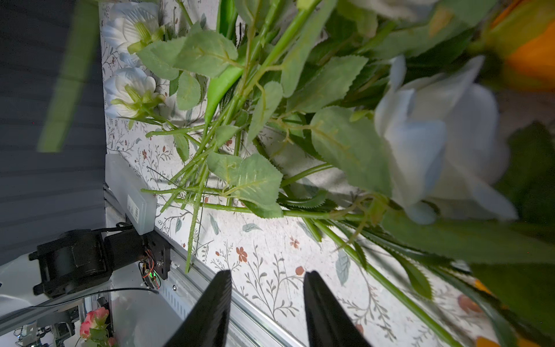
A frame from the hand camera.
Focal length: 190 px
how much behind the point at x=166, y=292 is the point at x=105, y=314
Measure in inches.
11.4 in

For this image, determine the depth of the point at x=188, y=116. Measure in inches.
11.1 in

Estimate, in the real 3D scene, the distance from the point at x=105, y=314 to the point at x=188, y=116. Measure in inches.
30.9 in

